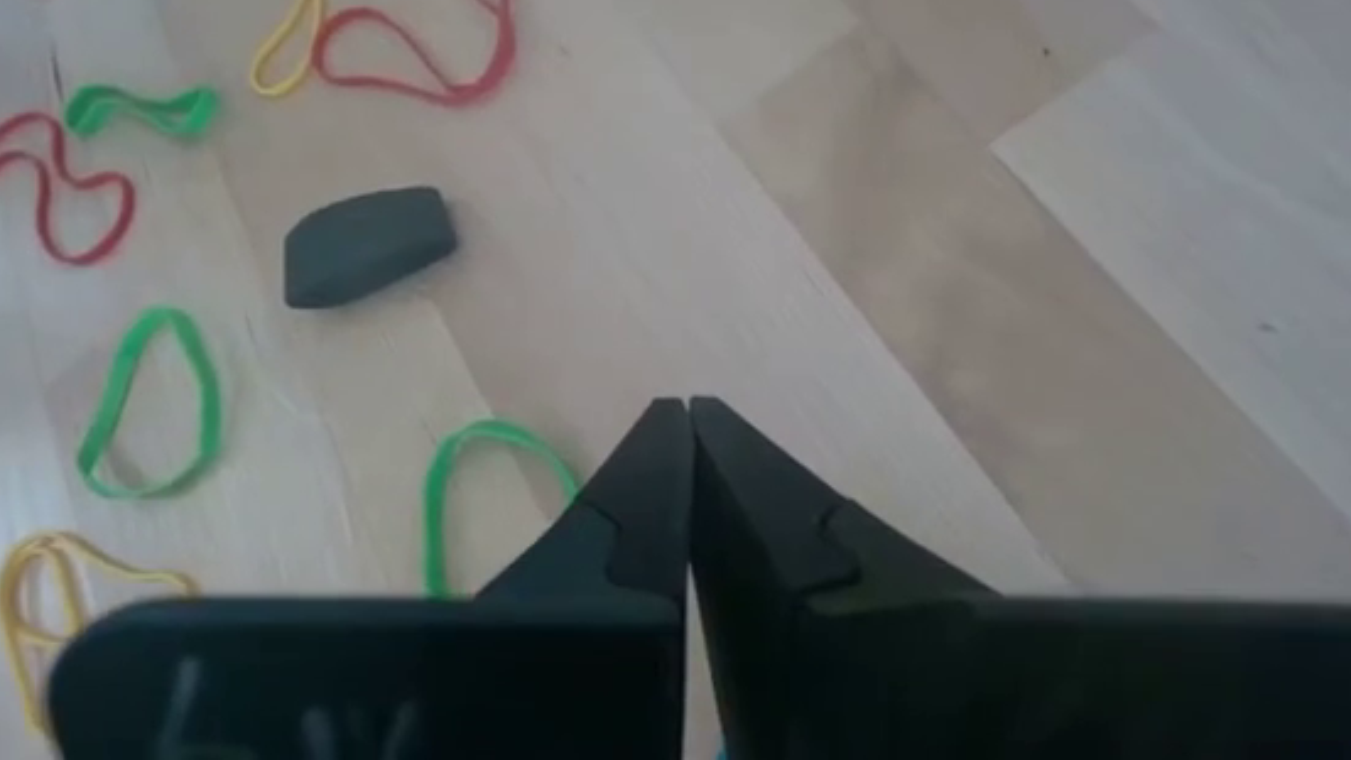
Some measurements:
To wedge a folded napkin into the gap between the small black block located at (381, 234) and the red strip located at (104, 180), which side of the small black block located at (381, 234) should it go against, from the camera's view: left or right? left
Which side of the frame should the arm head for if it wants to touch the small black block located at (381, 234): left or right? left
